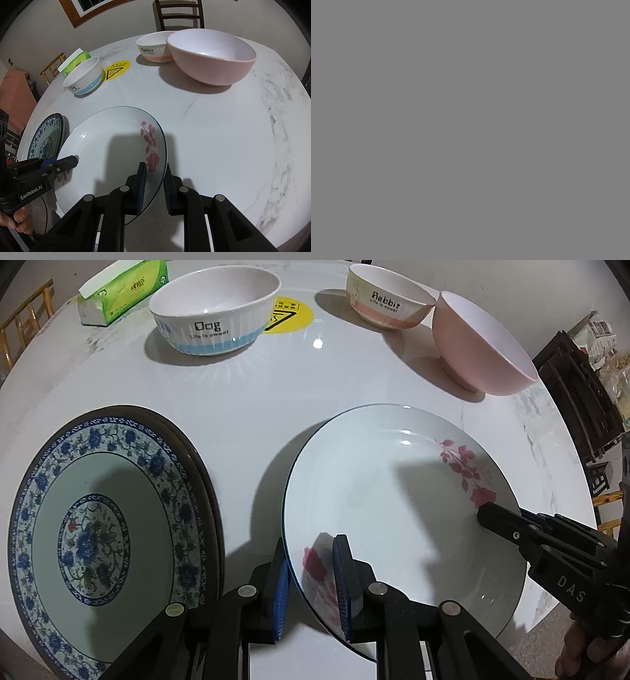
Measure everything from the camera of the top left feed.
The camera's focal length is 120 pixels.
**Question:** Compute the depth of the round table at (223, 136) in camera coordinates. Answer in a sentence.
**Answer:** Looking through the camera, the round table at (223, 136) is about 14.4 centimetres away.

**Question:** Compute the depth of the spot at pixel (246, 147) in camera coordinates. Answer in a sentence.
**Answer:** Looking through the camera, the spot at pixel (246, 147) is about 12.7 centimetres away.

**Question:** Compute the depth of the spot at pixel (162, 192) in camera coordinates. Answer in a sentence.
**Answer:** Looking through the camera, the spot at pixel (162, 192) is about 12.7 centimetres away.

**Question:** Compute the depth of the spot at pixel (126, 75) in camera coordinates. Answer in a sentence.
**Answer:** Looking through the camera, the spot at pixel (126, 75) is about 25.8 centimetres away.

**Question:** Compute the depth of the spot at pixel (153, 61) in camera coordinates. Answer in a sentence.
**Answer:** Looking through the camera, the spot at pixel (153, 61) is about 23.5 centimetres away.

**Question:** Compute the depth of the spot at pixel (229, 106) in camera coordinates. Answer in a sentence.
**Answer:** Looking through the camera, the spot at pixel (229, 106) is about 16.1 centimetres away.

